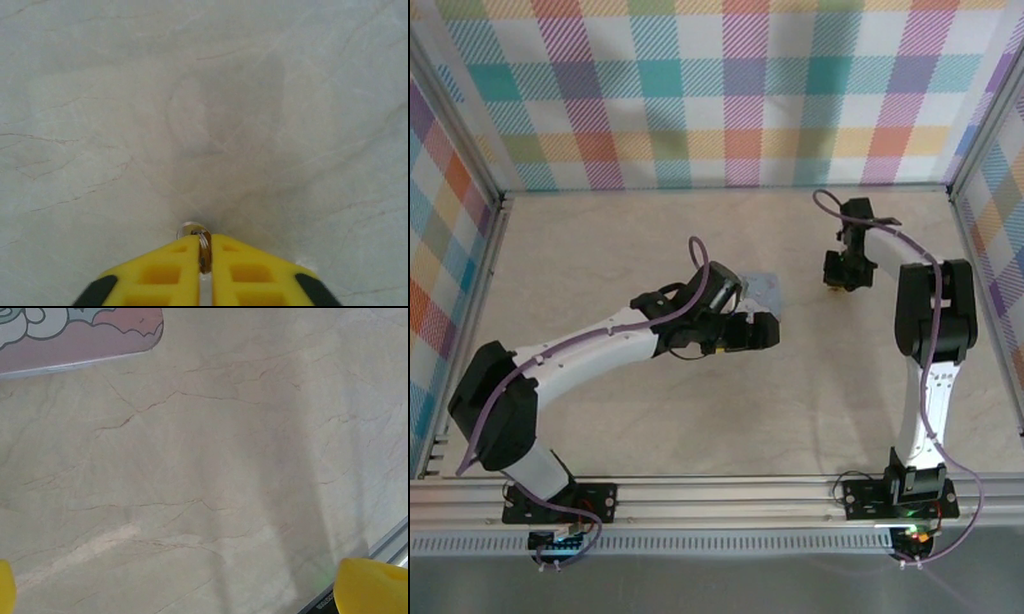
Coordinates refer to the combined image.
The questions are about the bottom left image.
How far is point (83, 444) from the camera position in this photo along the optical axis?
0.211 metres

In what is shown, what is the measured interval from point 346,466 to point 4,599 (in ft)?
1.275

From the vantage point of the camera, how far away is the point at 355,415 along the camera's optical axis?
16.36 inches

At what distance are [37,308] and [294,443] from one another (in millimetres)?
272

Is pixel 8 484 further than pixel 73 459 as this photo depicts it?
No

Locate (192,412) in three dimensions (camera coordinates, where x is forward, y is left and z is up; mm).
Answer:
(263, 9, 37)

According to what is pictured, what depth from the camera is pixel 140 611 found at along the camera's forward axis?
0.821 feet

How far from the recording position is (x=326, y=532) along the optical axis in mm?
396

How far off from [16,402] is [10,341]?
0.078 meters

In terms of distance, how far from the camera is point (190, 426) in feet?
0.864

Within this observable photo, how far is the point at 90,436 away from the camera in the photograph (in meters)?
0.213

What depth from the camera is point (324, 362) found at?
1.206 feet

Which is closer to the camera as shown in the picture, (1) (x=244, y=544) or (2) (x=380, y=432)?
(1) (x=244, y=544)

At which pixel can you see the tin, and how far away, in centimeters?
(26,312), 11.8 centimeters

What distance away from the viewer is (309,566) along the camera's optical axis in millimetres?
381

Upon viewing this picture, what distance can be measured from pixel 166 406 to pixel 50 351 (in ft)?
0.418

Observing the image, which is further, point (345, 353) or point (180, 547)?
point (345, 353)

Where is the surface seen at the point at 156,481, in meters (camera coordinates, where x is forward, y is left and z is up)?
(0.248, 0.034, -0.014)
